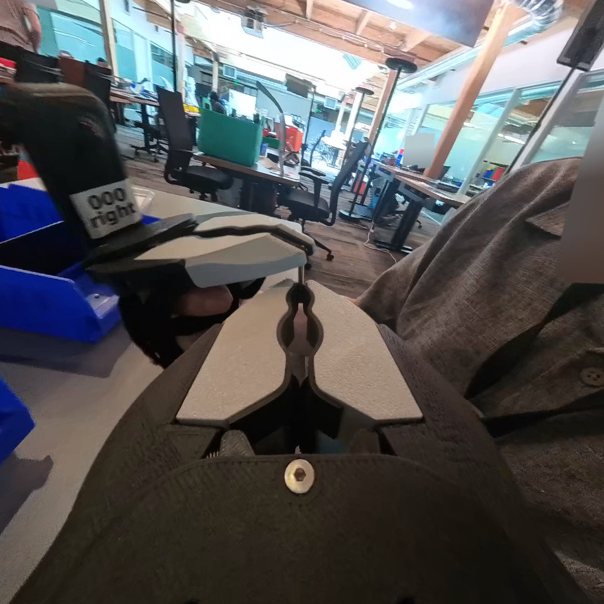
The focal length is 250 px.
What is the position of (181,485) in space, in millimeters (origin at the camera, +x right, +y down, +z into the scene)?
(-23, 35, 48)

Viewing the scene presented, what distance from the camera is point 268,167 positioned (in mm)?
2024

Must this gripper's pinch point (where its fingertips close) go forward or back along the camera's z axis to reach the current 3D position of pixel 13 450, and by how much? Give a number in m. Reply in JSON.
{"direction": "forward", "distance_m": 0.073}

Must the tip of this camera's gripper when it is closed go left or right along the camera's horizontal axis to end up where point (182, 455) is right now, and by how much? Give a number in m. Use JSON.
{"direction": "left", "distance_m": 0.026}

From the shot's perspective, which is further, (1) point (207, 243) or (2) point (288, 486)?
(1) point (207, 243)

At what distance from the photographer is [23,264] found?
0.342 meters

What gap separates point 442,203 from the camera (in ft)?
6.962

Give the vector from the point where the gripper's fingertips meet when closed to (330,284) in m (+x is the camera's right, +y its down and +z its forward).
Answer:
(0.239, -0.136, 2.004)

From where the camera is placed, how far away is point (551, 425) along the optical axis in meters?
0.164

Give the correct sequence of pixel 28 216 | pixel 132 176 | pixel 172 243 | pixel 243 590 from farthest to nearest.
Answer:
1. pixel 132 176
2. pixel 28 216
3. pixel 172 243
4. pixel 243 590

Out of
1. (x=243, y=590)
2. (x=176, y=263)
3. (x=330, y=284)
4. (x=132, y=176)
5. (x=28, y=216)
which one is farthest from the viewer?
(x=132, y=176)

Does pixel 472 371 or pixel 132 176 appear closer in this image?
pixel 472 371

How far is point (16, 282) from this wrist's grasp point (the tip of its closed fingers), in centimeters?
31.4

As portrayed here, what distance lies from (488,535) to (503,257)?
262 mm

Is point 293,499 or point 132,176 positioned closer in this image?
point 293,499

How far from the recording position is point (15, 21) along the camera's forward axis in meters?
2.264

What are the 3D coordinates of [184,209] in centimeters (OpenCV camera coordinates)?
(-35.9, -28.5, 77.6)

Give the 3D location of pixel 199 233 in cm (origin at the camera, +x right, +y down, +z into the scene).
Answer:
(-6.3, -4.2, 15.5)

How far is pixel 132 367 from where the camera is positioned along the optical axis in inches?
12.06

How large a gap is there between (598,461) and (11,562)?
37.0 centimetres

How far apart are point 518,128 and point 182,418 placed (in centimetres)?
641.8

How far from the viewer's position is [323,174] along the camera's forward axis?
94.56 inches

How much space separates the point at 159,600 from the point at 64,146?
200mm

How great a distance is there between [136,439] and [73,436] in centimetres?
26.3

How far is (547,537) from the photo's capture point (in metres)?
0.148

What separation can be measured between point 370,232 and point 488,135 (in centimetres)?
345.9

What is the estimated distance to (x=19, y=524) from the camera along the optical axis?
0.183m
